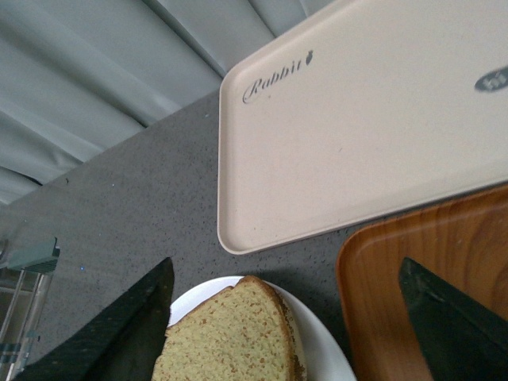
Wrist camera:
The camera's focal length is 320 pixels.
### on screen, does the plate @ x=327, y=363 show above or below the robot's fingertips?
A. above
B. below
B. below

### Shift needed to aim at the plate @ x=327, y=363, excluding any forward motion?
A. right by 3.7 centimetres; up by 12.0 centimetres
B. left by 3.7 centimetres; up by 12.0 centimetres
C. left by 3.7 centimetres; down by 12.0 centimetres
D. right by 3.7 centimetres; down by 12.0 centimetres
D. right by 3.7 centimetres; down by 12.0 centimetres

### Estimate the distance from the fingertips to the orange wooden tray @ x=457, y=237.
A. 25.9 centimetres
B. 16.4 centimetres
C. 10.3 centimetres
B. 16.4 centimetres

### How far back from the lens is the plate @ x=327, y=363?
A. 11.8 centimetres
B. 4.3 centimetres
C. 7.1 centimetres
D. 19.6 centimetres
D. 19.6 centimetres

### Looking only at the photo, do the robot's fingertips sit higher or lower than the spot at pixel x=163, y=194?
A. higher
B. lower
B. lower

